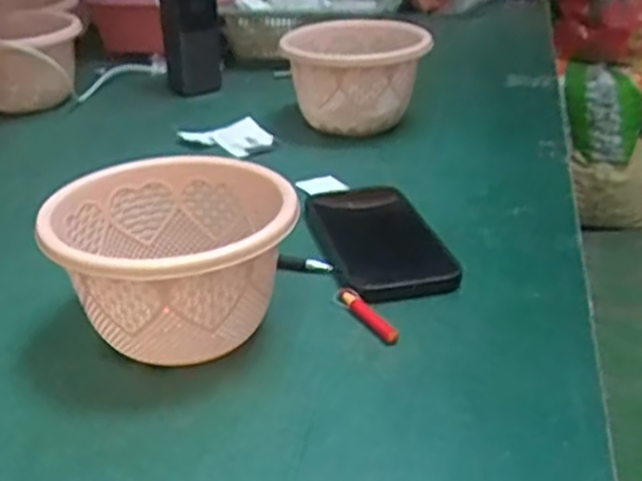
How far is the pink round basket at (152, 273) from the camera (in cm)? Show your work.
Edge pixels: (35, 221), (297, 221)
Actual span ≈ 16.1 cm
Span in the image = 297 − 35 = 262 px
Focal length ≈ 750 px
Depth = focal length × actual span / span in the image = 750 × 16.1 / 262 = 46.1 cm
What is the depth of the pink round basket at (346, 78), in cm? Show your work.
Edge pixels: (279, 42), (433, 42)
Actual span ≈ 15.8 cm
Span in the image = 433 − 279 = 154 px
Depth = focal length × actual span / span in the image = 750 × 15.8 / 154 = 76.9 cm
